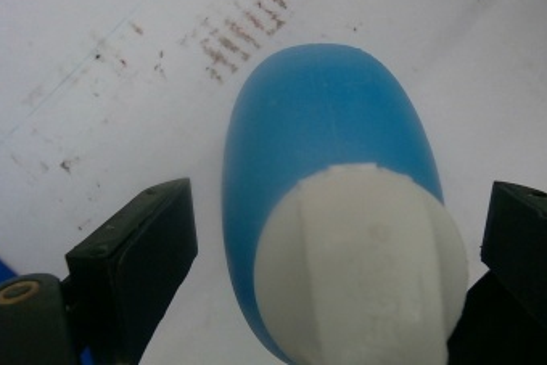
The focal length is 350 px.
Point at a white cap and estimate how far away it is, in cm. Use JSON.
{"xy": [362, 274], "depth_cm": 4.5}
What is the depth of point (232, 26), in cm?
23.5
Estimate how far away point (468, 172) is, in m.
0.25
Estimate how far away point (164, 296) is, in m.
0.08
